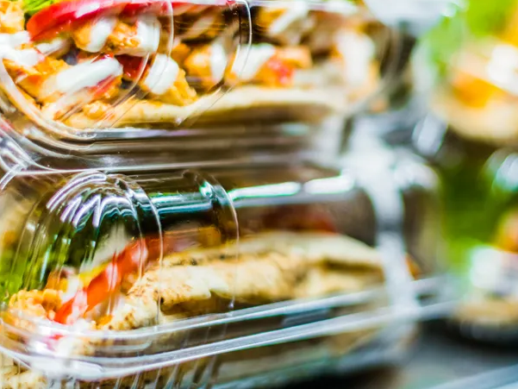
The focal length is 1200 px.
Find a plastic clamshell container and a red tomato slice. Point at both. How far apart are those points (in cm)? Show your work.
Plastic clamshell container: pixel (170, 3), depth ~ 41.0 cm
Red tomato slice: pixel (103, 8), depth ~ 39.3 cm
Offset across the image ~ 1.9 cm
Depth offset = 41.0 - 39.3 = 1.7 cm
Total distance = sqrt(offset across the image**2 + depth offset**2) = sqrt(1.9**2 + 1.7**2) = 2.5 cm
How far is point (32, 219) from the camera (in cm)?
40.1
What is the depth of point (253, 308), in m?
0.44
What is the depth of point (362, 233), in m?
0.49
